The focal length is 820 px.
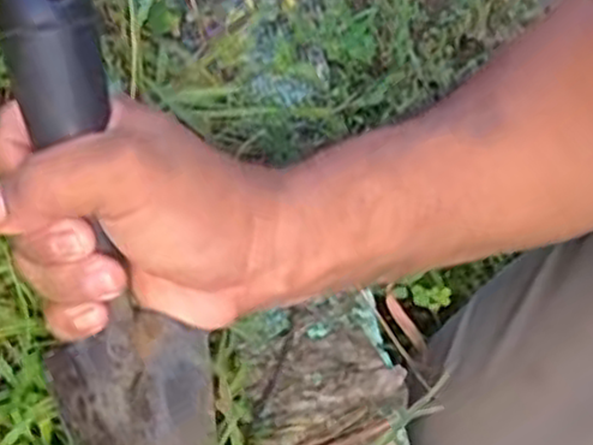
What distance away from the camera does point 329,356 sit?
38.7 cm

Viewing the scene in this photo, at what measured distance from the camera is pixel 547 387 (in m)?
0.39

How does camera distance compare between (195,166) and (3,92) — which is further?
(3,92)

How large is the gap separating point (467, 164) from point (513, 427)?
0.432ft

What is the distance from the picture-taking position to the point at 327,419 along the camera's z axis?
1.224 ft

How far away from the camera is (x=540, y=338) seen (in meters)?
0.40

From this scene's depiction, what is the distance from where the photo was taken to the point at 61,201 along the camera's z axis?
0.869 feet

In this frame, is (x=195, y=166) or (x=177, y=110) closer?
(x=195, y=166)

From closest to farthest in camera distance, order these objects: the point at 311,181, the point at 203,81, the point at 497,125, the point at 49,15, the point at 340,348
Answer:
the point at 49,15 → the point at 311,181 → the point at 497,125 → the point at 340,348 → the point at 203,81

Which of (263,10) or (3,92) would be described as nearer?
(3,92)

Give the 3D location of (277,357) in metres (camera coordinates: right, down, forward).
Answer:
(-0.009, 0.064, 0.385)

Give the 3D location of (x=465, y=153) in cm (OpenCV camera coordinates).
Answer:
(7.0, -2.8, 34.3)

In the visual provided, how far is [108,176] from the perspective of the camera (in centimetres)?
26.4

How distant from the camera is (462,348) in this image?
0.43 meters

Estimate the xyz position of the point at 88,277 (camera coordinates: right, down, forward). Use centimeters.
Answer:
(-7.4, 1.9, 28.7)

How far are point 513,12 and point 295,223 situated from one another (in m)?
0.67

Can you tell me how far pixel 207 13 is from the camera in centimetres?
46.4

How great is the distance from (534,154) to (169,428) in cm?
19.1

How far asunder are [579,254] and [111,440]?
0.25 meters

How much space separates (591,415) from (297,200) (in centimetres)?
18.2

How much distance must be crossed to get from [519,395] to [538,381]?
1.1cm

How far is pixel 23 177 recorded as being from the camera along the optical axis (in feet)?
0.88

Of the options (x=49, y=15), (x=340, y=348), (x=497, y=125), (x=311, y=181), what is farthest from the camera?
(x=340, y=348)
